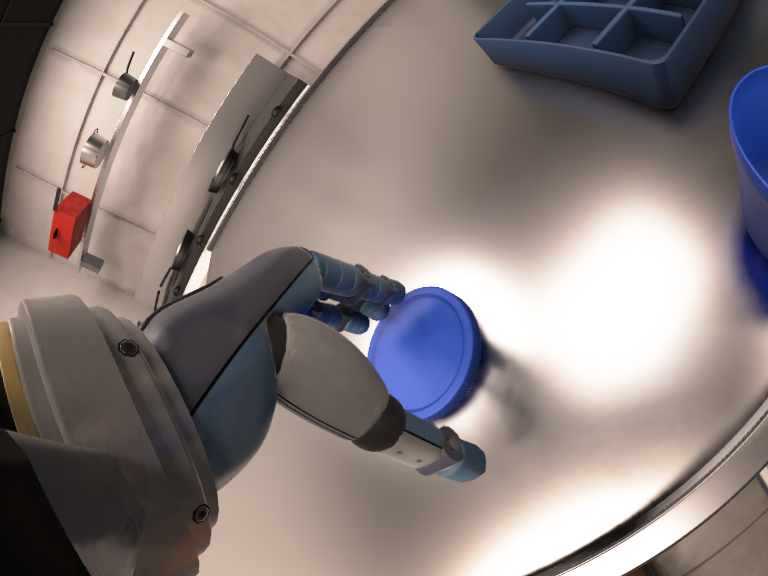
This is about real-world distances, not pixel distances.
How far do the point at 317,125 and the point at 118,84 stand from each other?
87.89 inches

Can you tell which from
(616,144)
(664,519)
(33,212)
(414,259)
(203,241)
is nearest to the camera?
(664,519)

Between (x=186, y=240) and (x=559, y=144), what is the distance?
7.306 ft

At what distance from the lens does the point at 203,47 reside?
1.910 metres

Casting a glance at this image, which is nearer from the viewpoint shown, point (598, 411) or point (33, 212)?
point (598, 411)

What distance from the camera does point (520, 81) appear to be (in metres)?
0.210

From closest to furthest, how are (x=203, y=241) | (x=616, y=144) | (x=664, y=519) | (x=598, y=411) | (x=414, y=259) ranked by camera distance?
(x=664, y=519)
(x=598, y=411)
(x=616, y=144)
(x=414, y=259)
(x=203, y=241)

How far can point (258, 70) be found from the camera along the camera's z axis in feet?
6.311

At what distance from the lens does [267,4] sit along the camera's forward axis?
6.109 ft

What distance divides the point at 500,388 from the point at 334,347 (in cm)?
10.0

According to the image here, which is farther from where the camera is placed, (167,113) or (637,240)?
(167,113)

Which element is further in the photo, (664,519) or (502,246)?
(502,246)

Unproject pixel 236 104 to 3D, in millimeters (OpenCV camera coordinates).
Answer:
(-1085, -1350, 2026)

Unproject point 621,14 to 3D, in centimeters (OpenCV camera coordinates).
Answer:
(15.0, -17.2, 12.0)

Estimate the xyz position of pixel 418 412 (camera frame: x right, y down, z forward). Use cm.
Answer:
(1.8, 6.6, 16.7)

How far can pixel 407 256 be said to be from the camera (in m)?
0.235

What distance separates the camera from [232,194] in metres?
1.634

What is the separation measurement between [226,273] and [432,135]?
1.827 feet

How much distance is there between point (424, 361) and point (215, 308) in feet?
0.432

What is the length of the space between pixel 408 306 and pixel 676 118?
0.644 ft

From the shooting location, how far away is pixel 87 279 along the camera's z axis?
2588 mm

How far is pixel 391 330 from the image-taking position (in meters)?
0.208

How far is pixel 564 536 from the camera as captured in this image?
0.095 meters
